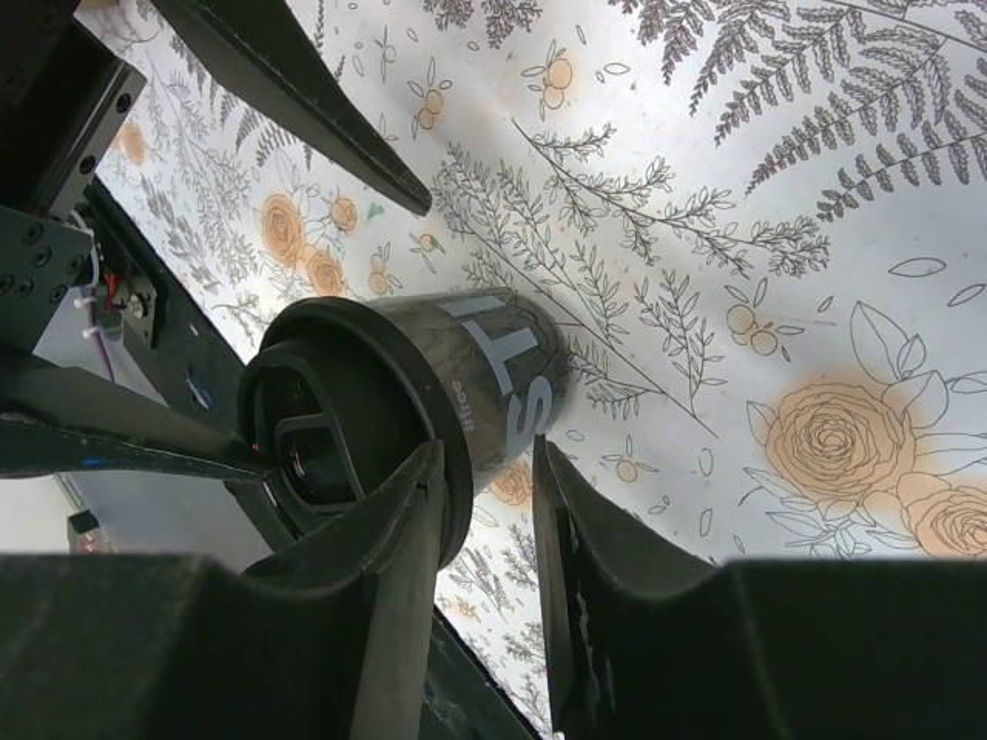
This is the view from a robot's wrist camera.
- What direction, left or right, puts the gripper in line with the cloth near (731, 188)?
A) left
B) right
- B
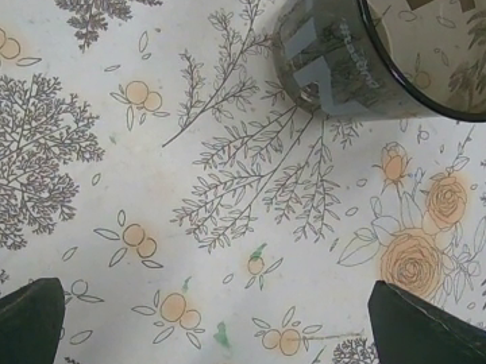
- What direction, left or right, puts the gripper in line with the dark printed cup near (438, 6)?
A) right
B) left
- A
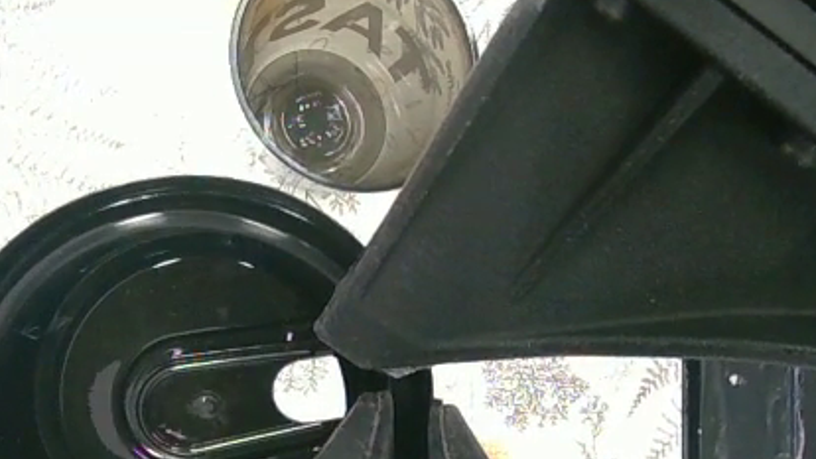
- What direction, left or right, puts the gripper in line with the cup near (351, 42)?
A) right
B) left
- B
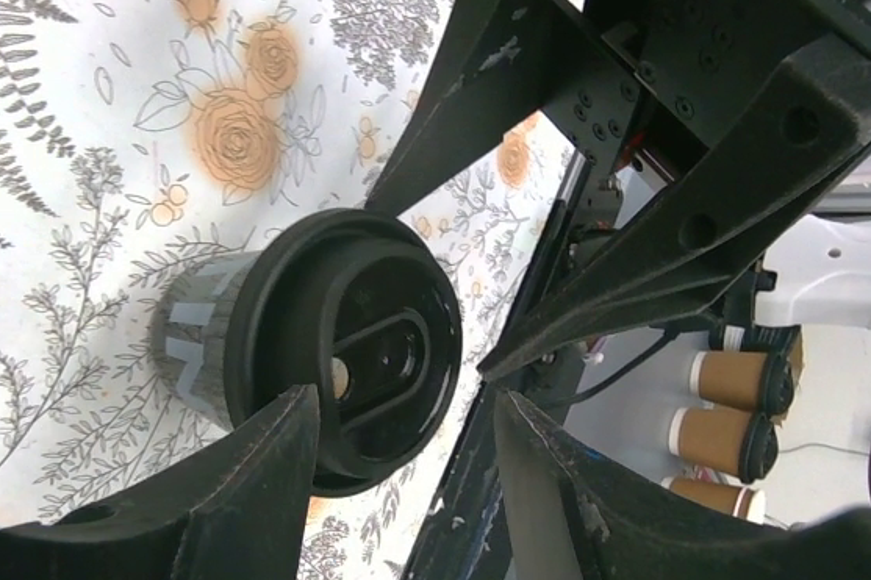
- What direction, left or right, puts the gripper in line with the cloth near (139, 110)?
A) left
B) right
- A
